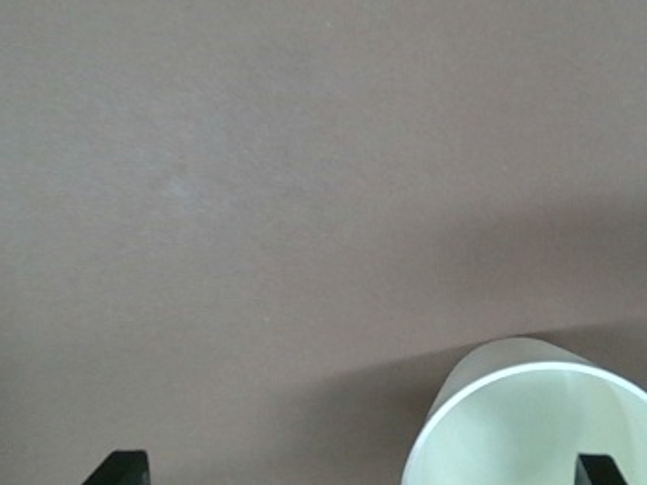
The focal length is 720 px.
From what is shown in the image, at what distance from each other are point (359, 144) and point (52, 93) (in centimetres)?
11.6

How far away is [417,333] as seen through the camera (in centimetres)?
26.2

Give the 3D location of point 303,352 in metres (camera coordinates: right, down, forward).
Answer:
(-0.006, 0.040, 0.269)

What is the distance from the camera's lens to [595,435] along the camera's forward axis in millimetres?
239

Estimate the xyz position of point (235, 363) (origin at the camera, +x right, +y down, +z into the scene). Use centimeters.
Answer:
(-3.2, 4.5, 27.3)

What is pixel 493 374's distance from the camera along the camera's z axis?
178 mm

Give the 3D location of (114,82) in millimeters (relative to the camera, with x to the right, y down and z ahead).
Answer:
(-76, -59, 273)

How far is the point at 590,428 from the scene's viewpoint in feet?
0.794

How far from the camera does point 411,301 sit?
26.2 cm

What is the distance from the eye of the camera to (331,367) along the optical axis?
268mm

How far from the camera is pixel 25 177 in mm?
281

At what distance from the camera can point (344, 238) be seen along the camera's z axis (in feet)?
0.866

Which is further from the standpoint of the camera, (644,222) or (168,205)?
(168,205)

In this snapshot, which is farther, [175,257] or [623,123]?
[175,257]

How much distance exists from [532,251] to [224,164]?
0.383ft

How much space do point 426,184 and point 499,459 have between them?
0.102m

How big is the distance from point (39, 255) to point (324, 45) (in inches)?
5.19

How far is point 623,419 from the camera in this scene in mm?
218

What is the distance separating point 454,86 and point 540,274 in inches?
2.93

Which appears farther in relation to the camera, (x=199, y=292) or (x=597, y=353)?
(x=199, y=292)

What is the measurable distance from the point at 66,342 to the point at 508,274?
167 millimetres
